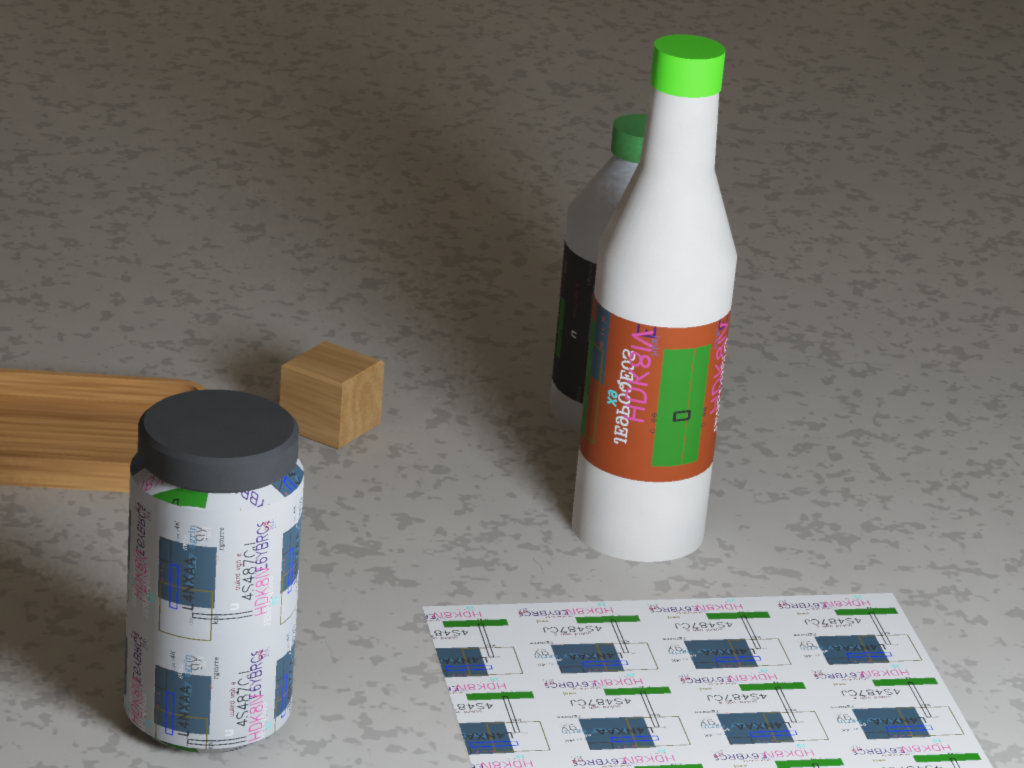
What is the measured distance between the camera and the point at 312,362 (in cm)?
146.9

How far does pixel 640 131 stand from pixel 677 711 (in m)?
0.304

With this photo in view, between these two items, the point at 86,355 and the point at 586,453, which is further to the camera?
the point at 86,355

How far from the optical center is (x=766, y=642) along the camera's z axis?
1338 millimetres

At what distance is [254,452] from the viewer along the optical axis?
117.6cm

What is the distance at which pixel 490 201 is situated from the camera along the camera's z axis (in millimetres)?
1747

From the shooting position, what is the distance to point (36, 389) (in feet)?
4.868

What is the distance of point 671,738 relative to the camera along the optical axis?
49.78 inches

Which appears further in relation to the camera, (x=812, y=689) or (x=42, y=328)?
(x=42, y=328)

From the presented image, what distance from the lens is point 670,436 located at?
136.7 cm

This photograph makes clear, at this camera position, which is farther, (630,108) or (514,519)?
(630,108)

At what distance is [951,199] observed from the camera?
1.801 meters

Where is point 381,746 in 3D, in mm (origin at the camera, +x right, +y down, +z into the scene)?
(-52, 143, 1243)

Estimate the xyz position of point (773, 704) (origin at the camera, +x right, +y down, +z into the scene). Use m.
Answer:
(0.108, 0.132, 1.294)

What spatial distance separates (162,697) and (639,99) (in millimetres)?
780

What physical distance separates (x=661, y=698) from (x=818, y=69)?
772 mm

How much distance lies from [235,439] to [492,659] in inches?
7.19
